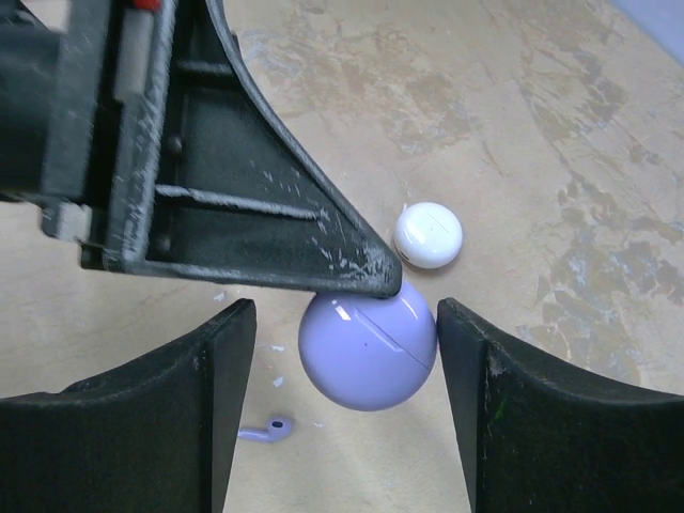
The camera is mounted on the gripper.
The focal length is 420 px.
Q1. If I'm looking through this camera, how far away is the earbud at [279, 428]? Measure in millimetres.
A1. Estimated at 255 mm.

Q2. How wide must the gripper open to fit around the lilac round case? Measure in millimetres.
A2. 47 mm wide.

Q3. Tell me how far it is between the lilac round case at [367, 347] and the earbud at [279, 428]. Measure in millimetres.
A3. Around 144 mm.

